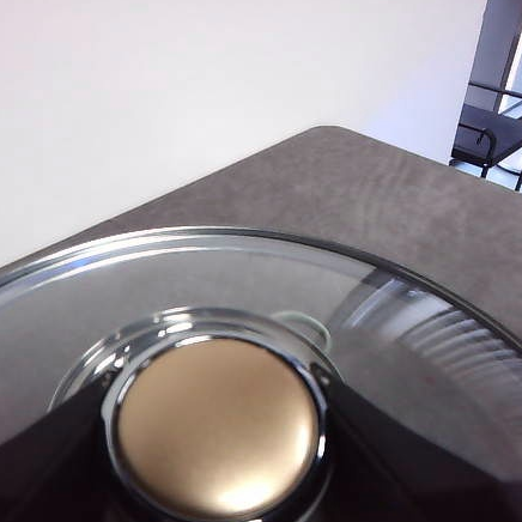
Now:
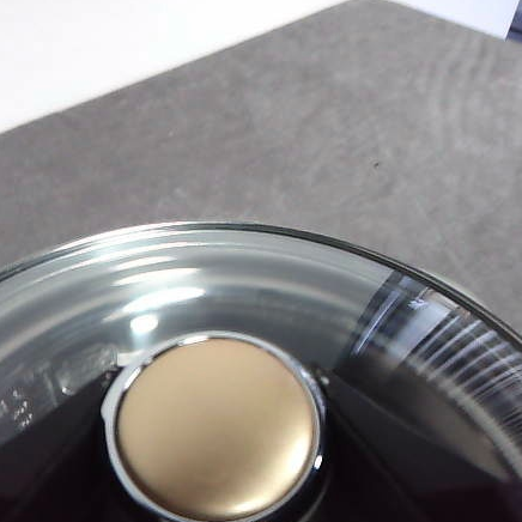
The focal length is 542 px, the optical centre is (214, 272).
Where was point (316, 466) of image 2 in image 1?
moved
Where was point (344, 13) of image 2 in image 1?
[307, 139]
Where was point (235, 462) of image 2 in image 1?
moved
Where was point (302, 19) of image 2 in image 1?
[276, 145]
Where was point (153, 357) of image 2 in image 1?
moved
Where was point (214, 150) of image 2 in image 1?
hidden
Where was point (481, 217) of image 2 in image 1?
hidden
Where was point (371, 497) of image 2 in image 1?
on the gripper
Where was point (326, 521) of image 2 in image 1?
on the gripper
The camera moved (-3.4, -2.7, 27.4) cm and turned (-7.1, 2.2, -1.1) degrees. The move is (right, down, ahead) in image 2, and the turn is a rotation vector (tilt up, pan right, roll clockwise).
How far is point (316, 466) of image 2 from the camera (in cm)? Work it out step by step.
In image 1: it moved, so can't triangulate
Estimated depth ~ 9.6 cm
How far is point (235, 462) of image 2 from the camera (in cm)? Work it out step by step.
In image 1: it moved, so can't triangulate
Estimated depth ~ 9.5 cm
